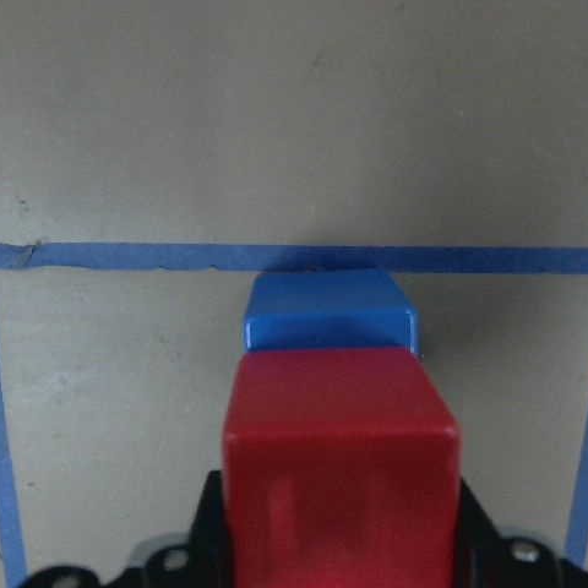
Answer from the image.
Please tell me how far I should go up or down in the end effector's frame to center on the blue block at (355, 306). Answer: 5.5 cm up.
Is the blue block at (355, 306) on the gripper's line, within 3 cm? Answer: No.
